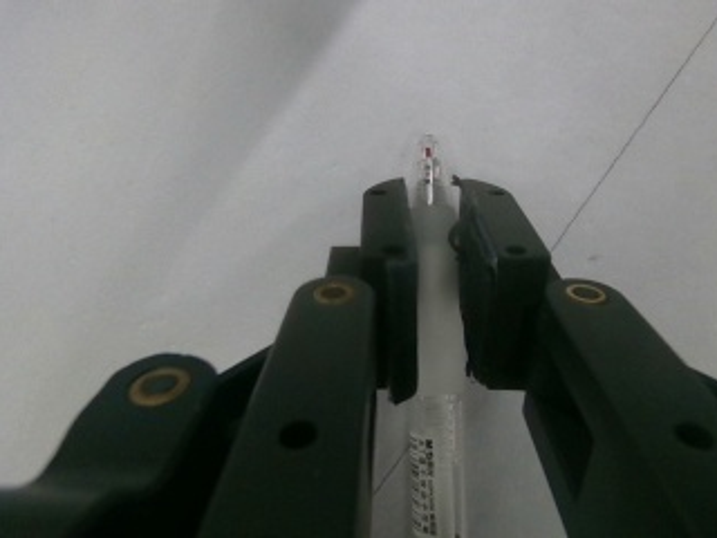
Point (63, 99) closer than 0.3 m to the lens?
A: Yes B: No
A
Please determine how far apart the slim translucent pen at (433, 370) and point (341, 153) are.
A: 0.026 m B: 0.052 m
B
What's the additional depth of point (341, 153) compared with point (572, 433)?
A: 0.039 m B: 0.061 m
A
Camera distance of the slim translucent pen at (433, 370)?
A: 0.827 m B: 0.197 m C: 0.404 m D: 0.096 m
D
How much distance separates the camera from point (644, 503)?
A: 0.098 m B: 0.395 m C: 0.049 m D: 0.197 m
C
